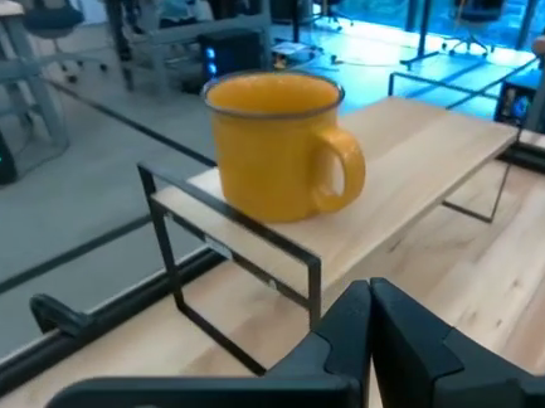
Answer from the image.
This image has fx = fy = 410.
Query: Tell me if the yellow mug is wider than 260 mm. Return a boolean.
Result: false
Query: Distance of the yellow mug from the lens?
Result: It's 286 mm away.
